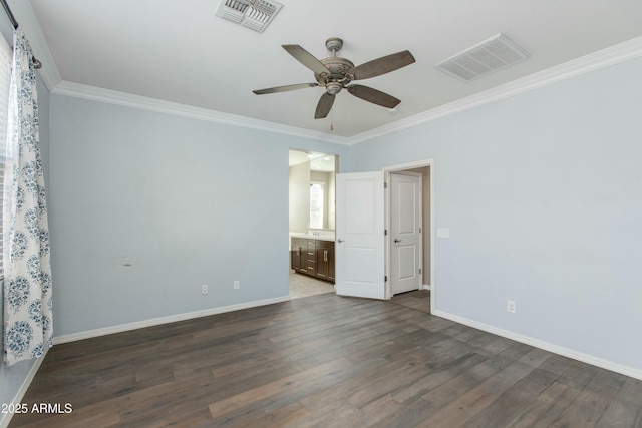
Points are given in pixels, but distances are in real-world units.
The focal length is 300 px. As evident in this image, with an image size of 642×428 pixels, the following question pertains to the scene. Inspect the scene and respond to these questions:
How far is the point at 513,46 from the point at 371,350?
2996 millimetres

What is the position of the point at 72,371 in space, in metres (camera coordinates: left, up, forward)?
(2.14, -1.35, 2.59)

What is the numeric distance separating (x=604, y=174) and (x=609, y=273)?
0.86 m

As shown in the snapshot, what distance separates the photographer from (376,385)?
2.37 meters

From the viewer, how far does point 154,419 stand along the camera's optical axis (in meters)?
1.98

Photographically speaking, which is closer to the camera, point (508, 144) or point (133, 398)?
point (133, 398)

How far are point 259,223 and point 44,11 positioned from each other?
3.00 m

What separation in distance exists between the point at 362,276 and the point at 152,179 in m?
3.31

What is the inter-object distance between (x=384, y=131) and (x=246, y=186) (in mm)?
2314

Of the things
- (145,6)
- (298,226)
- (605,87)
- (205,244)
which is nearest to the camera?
(145,6)

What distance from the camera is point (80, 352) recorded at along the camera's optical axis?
2.95 m

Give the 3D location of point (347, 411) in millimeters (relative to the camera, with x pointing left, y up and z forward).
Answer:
(-182, -1354, 2061)

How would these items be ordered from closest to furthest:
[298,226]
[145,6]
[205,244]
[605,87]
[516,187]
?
[145,6], [605,87], [516,187], [205,244], [298,226]

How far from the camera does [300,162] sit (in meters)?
7.19

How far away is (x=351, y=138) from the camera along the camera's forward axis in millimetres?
5414

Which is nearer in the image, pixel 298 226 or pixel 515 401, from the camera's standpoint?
pixel 515 401

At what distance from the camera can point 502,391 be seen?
2.29 meters

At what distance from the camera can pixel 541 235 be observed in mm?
3053

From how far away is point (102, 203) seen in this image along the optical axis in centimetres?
340

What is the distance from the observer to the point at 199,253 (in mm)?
3979

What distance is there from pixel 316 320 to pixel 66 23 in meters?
3.69

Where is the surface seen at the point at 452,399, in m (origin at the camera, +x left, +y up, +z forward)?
(-0.96, -1.35, 2.19)

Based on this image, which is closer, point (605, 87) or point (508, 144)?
point (605, 87)
